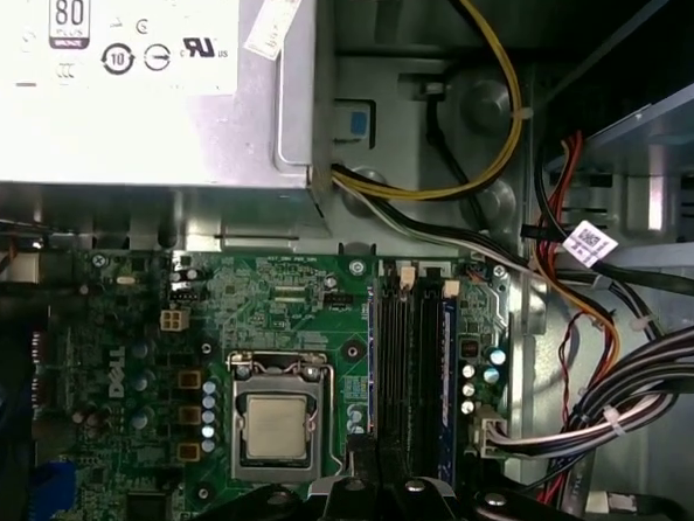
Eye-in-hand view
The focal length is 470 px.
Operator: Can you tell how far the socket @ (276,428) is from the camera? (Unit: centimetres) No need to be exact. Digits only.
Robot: 23
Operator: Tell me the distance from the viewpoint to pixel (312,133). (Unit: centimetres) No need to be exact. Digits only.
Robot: 10
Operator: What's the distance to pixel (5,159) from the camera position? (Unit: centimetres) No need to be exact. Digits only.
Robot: 10
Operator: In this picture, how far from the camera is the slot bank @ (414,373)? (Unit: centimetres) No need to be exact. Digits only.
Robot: 23
